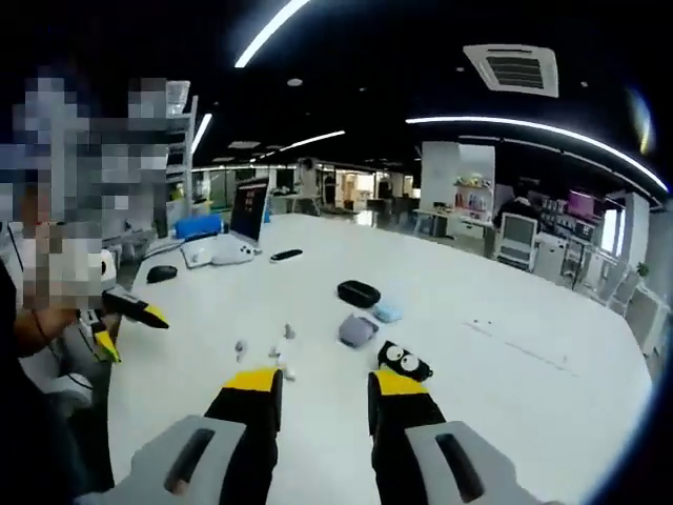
[request] Report the depth value at the mouse at column 161, row 274.
[reply] 18.8in.
[request] Can you tell if the white table at column 494, row 368 is closer to the camera than the dark remote at column 284, row 254? Write 1 for yes and 0 for no.
[reply] 1
[request] What's the additional depth of the monitor at column 250, row 210 compared with the black oval case at column 359, row 293?
[reply] 13.0in.
[request] Range to pixel column 265, row 328?
[reply] 13.5in.
[request] Next: the light blue case at column 387, row 311 or the greyish purple case at column 355, row 329, which is closer to the camera?
[reply] The greyish purple case.
[request] Roughly how far is the black oval case at column 359, row 293 from the mouse at column 161, row 274 in the actual scene?
[reply] 20.3in.
[request] which is deeper pixel column 208, row 172 or pixel column 473, row 168
[reply] Pixel column 208, row 172.
